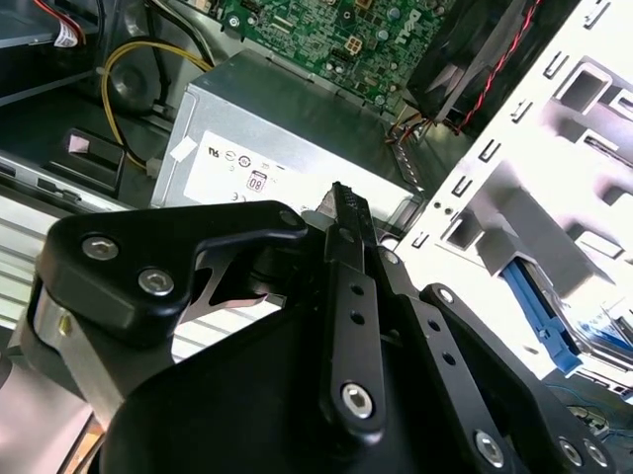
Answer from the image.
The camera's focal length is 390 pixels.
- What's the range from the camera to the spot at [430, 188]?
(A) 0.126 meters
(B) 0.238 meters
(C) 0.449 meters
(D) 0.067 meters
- B
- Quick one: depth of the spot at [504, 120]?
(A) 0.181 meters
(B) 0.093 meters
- A
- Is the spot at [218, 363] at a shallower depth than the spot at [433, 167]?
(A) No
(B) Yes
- B
